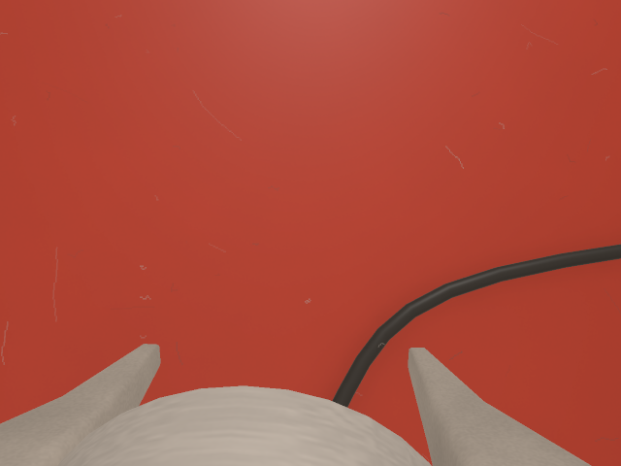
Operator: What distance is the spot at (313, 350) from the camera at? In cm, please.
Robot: 16.1 cm
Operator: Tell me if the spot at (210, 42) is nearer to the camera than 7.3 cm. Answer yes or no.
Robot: no
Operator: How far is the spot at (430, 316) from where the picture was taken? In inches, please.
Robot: 6.6 in
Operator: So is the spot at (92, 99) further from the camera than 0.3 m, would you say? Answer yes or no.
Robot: no
